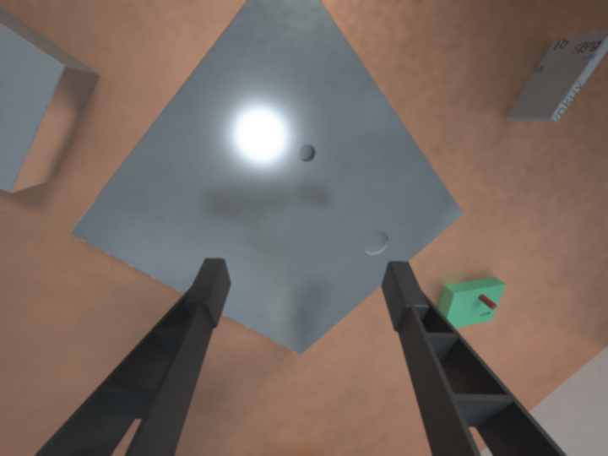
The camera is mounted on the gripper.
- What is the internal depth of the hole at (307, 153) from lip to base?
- 1.0 centimetres
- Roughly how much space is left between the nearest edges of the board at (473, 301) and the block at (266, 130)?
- 8.5 centimetres
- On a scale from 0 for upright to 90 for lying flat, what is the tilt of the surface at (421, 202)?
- 90 deg
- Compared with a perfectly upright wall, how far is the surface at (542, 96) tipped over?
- 0 deg
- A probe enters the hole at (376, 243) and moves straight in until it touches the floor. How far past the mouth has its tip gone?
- 0.3 centimetres
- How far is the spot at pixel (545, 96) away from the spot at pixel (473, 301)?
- 20.1 centimetres
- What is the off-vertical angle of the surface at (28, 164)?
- 0 deg
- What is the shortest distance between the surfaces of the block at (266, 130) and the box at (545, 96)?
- 7.6 centimetres
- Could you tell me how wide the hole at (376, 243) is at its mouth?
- 2.2 centimetres
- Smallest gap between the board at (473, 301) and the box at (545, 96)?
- 16.7 centimetres
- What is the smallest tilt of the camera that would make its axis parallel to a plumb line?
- 27 deg
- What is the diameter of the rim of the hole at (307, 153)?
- 1.1 centimetres
